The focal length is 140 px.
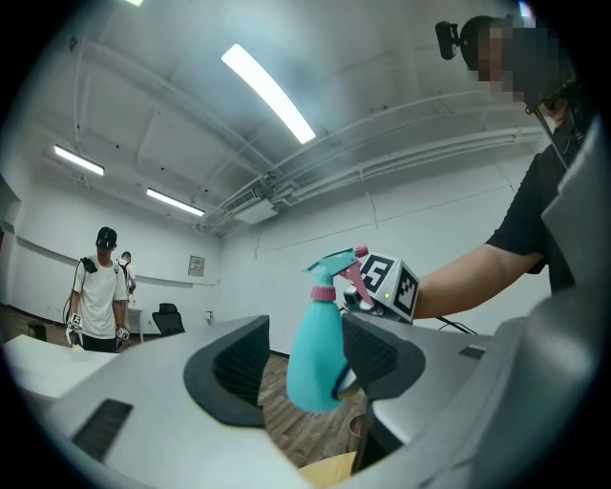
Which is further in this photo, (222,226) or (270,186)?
(222,226)

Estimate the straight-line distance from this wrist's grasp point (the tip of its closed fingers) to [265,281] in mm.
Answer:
3355

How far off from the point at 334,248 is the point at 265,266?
1716 mm

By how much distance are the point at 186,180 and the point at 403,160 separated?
14.338 ft

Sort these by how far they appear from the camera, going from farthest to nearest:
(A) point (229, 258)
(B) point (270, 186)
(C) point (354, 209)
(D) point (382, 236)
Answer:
(A) point (229, 258) > (B) point (270, 186) > (C) point (354, 209) > (D) point (382, 236)

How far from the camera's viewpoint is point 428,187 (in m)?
1.953

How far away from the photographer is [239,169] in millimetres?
2755

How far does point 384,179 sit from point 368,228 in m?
1.046

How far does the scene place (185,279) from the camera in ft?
11.395

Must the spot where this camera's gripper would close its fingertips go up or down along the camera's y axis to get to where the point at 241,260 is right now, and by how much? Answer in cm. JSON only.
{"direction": "down", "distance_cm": 49.7}

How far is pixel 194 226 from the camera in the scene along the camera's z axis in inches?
152.18

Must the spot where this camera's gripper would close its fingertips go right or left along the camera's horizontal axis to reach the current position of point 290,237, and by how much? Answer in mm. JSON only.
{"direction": "left", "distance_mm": 337}

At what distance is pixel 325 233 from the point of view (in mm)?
2758

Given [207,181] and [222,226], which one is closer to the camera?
[207,181]

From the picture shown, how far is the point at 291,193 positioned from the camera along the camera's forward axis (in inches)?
103.35

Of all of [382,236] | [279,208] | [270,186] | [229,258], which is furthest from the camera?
[229,258]

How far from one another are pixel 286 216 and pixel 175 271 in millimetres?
3613

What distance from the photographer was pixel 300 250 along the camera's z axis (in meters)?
2.950

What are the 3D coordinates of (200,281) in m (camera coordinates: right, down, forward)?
(-3.262, 1.262, 3.846)

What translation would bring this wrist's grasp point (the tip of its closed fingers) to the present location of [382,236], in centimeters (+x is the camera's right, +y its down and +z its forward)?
(125.0, -12.8, 208.9)

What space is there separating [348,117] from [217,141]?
2.335 m

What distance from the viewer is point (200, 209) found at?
2826 mm

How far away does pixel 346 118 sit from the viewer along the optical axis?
2113mm

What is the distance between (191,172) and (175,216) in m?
1.868

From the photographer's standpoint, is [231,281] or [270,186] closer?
[270,186]

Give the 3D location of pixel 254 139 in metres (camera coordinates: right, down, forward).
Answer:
(-0.871, -1.726, 2.093)

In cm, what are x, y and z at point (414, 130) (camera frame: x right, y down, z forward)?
(216.9, -220.1, 202.8)
